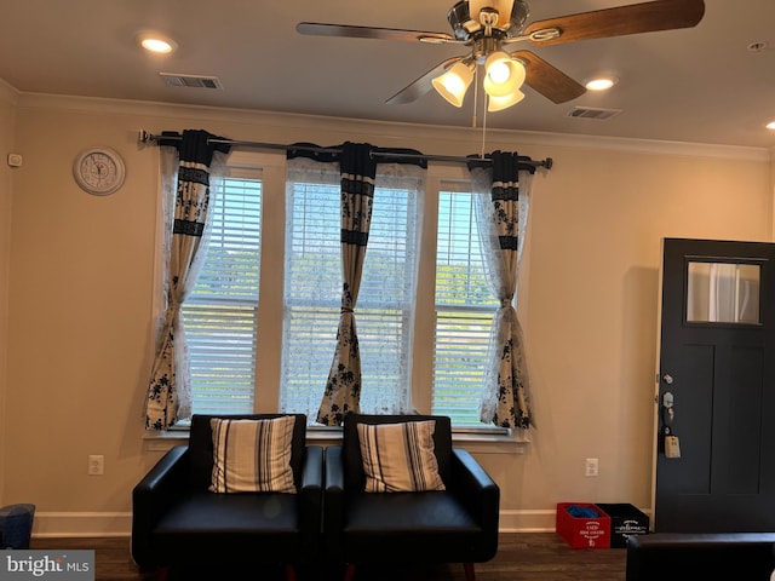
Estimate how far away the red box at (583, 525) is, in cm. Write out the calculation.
Opposite edges: (555, 525), (610, 525)
Real span ≈ 34.0 cm
Span in the image = 610 − 555 = 55 px
Focal length ≈ 520 px
Distance = focal length × real span / span in the image = 520 × 34.0 / 55 = 321.5 cm
